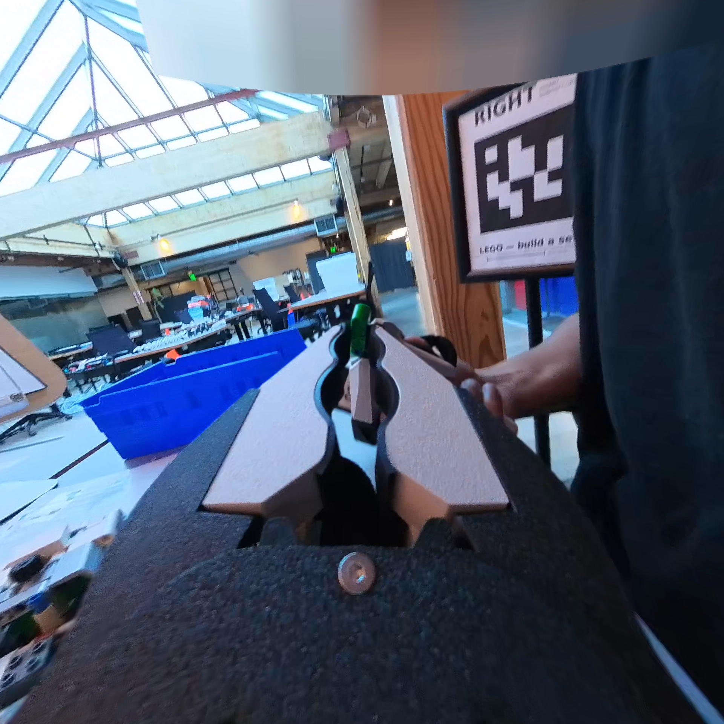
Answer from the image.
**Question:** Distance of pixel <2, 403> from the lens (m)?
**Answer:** 0.358

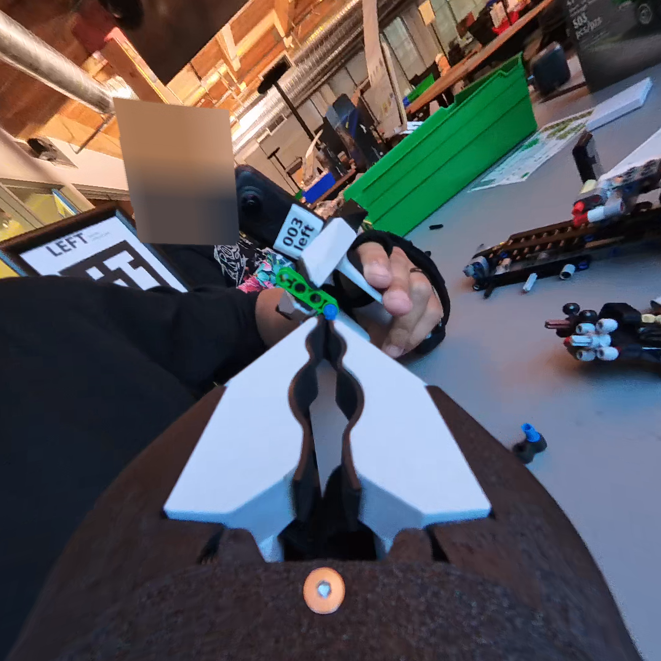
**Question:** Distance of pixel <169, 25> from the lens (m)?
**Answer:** 3.378

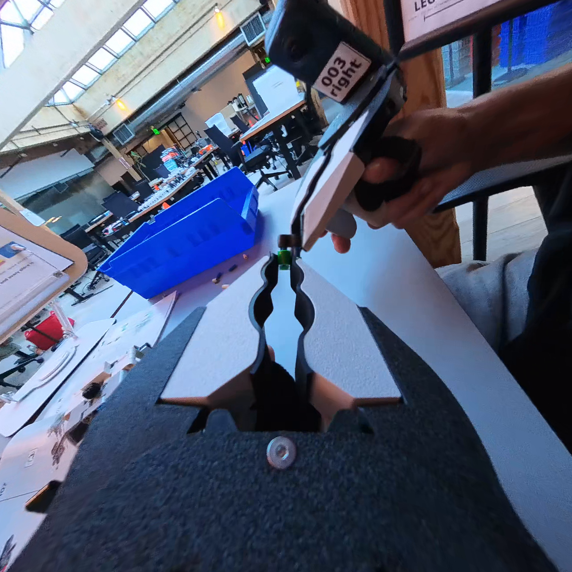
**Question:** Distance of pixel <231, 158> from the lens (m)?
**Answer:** 2.998

